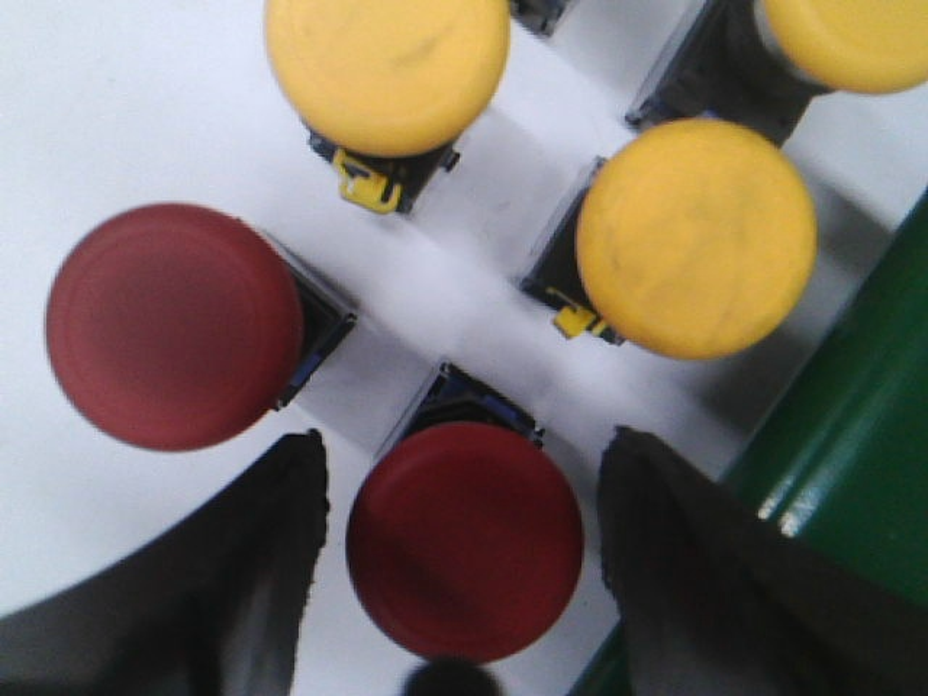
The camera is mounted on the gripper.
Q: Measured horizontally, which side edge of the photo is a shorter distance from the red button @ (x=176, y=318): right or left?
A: left
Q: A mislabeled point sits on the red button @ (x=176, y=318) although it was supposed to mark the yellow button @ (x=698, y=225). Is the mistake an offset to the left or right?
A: left
